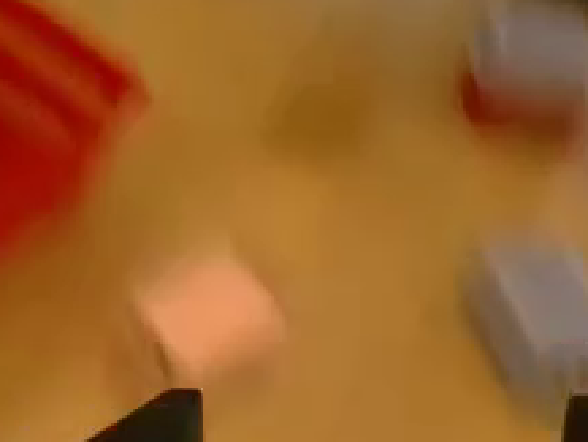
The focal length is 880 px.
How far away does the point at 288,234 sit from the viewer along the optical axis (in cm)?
36.6

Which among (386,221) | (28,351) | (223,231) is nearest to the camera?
(28,351)

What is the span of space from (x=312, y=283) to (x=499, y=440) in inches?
3.72

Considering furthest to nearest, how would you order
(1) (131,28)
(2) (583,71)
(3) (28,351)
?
(2) (583,71) > (1) (131,28) > (3) (28,351)

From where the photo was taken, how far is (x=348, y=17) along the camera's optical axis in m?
0.490

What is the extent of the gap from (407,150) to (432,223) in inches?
1.84

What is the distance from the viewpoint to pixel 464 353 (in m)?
0.350

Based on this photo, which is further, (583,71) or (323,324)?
(583,71)

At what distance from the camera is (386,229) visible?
0.386m

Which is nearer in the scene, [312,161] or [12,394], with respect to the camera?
[12,394]

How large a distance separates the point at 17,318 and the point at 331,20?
0.849ft

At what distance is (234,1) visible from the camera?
46.8 centimetres

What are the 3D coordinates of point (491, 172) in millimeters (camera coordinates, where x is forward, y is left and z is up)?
(436, -98, 24)

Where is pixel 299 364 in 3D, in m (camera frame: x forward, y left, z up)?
(0.323, -0.002, -0.053)

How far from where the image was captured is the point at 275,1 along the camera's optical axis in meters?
0.480

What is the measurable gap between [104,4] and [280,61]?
0.090 metres

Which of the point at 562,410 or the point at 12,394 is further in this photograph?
the point at 562,410

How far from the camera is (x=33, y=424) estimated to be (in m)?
0.277

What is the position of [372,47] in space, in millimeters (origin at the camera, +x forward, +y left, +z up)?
(479, -42, 93)

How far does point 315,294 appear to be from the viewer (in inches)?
13.72

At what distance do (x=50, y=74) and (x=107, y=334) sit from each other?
4.16 inches

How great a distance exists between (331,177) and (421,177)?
0.047 meters

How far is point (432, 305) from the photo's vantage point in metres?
0.364
